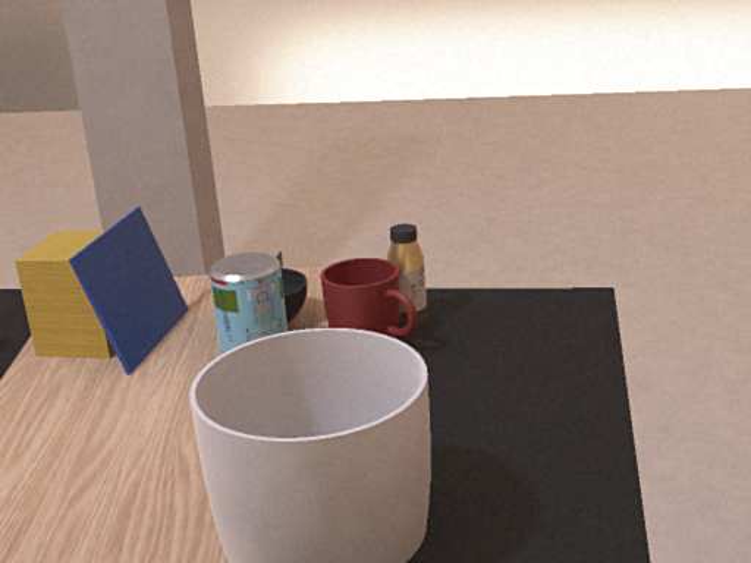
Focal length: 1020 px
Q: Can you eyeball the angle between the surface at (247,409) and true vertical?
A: 2°
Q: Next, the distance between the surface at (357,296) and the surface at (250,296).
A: 11.4 cm
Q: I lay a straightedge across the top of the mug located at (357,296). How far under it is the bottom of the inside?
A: 7.4 cm
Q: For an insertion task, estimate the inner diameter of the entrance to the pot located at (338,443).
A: 16.9 cm
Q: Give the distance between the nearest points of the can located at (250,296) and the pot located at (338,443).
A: 19.7 cm
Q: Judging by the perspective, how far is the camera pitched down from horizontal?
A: 22°
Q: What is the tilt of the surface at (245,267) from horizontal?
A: 1°
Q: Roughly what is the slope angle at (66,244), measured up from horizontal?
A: 0°
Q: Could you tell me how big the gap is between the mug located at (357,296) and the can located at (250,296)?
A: 4.4 cm
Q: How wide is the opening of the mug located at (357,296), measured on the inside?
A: 7.7 cm
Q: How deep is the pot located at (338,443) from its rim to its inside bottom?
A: 13.0 cm
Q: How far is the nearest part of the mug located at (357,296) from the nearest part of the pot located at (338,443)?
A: 21.6 cm
